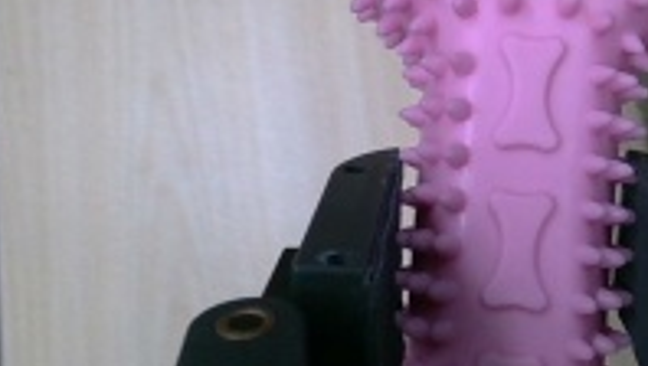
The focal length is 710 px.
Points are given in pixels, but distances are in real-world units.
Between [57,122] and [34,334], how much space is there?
80 mm

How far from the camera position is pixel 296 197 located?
0.261m

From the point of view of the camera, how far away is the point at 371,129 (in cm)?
25.8

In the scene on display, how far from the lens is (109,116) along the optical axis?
288mm

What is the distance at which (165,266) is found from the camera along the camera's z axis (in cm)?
27.1

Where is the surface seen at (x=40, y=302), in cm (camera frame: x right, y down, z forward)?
(-10.1, 4.3, 28.2)

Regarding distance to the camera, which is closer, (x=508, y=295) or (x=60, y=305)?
(x=508, y=295)

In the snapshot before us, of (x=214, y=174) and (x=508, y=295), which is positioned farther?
(x=214, y=174)

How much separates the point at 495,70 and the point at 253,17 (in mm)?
212

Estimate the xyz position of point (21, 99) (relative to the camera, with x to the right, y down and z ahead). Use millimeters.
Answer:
(-117, -33, 300)

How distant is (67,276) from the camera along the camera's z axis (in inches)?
11.06

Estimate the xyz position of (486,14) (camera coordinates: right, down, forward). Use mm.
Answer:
(18, -19, 79)

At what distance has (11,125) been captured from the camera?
0.299m

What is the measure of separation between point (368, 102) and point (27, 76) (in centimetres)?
13.9

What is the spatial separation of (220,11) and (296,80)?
4.3cm

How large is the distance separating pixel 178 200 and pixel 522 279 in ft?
0.694

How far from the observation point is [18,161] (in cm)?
29.5

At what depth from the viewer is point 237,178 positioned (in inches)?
10.58

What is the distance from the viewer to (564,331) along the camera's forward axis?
0.242 feet

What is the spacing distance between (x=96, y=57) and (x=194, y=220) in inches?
3.13
